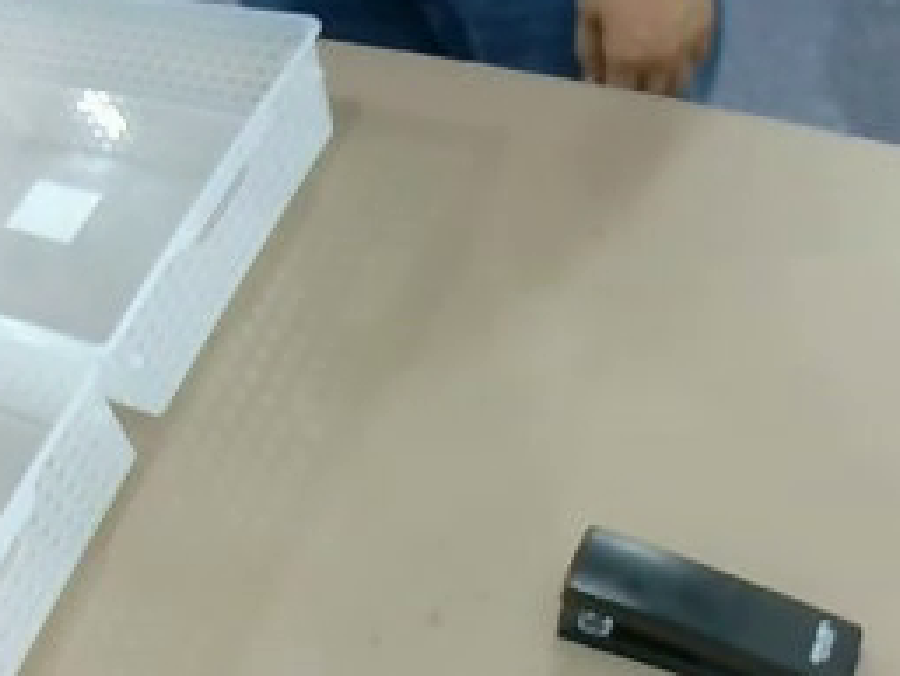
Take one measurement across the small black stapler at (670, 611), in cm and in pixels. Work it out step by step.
Actual size ≈ 11.1 cm
Edges: (565, 578), (852, 670)
Size in pixels = √((852 - 565)² + (670 - 578)²) = 301 px
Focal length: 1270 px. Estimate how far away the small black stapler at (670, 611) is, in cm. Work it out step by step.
Distance = focal length × actual size / size in pixels = 1270 × 11.1 / 301 = 46.8 cm
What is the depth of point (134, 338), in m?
0.549
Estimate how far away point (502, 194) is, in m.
0.626
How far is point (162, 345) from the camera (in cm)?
57.9
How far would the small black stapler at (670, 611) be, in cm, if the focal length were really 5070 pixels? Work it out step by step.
Distance = focal length × actual size / size in pixels = 5070 × 11.1 / 301 = 187.0 cm
